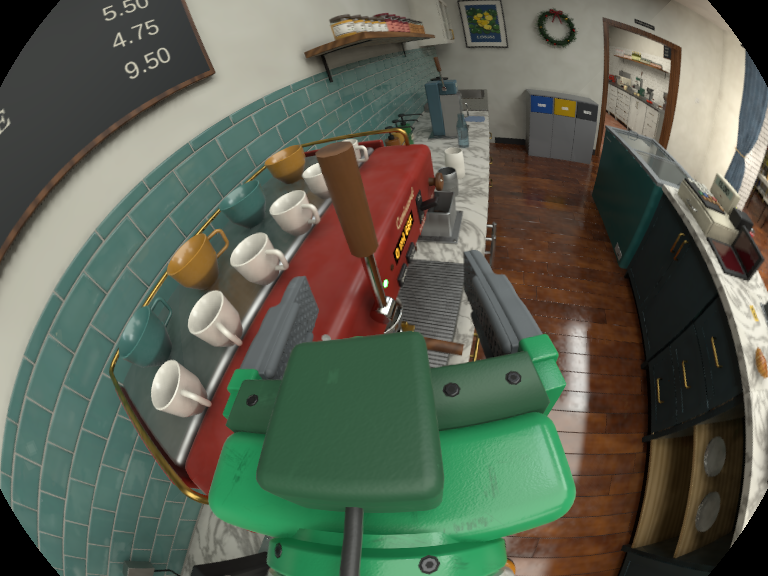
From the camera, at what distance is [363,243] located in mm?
220

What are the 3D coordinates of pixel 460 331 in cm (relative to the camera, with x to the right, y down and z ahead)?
(21.4, 12.2, 70.2)

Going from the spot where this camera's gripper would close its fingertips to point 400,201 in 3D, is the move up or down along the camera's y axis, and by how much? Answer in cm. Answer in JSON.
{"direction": "up", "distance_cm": 13.3}

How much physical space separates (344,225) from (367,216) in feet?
0.066

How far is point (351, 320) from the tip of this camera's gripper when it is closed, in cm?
14.0

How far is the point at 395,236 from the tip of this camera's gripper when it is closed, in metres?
0.231

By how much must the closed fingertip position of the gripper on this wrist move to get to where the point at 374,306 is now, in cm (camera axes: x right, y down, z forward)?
(-1.3, 2.6, 16.1)

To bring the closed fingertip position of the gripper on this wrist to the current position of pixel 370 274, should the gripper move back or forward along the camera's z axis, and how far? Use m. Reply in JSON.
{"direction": "forward", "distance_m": 0.105}

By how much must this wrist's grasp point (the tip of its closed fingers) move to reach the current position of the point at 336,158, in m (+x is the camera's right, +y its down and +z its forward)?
(-0.033, -0.083, -0.001)

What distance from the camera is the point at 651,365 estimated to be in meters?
0.954

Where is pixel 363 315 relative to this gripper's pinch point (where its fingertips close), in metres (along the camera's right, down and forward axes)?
(-0.026, 0.036, 0.153)

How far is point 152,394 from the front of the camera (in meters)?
0.197

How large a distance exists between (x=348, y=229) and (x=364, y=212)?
2.0cm

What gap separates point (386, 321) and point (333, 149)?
215 millimetres

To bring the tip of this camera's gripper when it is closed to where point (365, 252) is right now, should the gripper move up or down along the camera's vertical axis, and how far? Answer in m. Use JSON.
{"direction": "up", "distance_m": 0.028}

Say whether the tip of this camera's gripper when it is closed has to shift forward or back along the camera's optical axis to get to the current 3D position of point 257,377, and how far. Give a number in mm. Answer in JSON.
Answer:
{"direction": "back", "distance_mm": 66}

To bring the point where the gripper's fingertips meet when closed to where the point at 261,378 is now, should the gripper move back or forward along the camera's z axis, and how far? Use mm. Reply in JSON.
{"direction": "back", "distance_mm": 63}

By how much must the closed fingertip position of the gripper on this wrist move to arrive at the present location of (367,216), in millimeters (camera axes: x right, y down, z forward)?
(-15, -55, 48)

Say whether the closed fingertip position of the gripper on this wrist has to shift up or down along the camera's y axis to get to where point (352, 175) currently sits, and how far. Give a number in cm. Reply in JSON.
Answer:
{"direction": "up", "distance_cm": 7.6}

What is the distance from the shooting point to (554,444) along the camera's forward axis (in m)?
0.044
